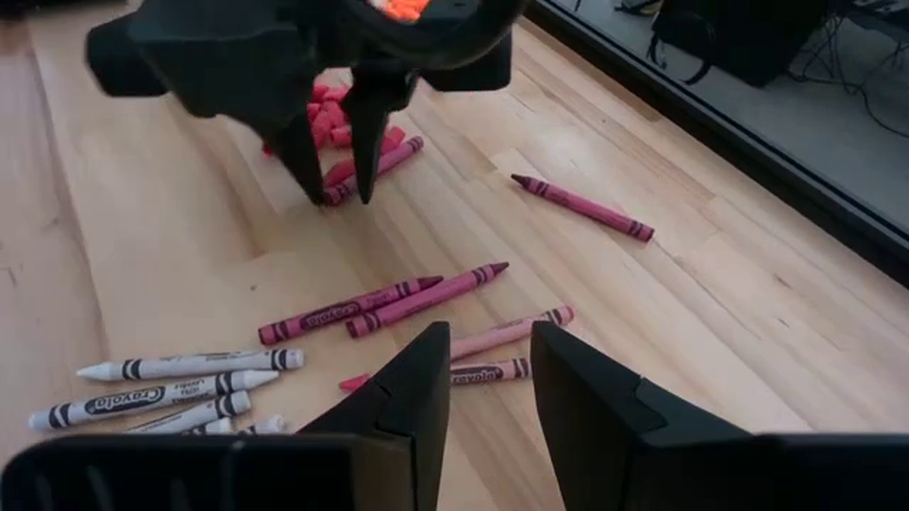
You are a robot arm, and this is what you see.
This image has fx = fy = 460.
How far is the pink crayon near column 469, row 281 laterally from where the fingertips are (inches)?
Left 0.1 inches
What's the depth of the pink crayon near column 469, row 281 in this frame (inches)?
Around 9.3 inches
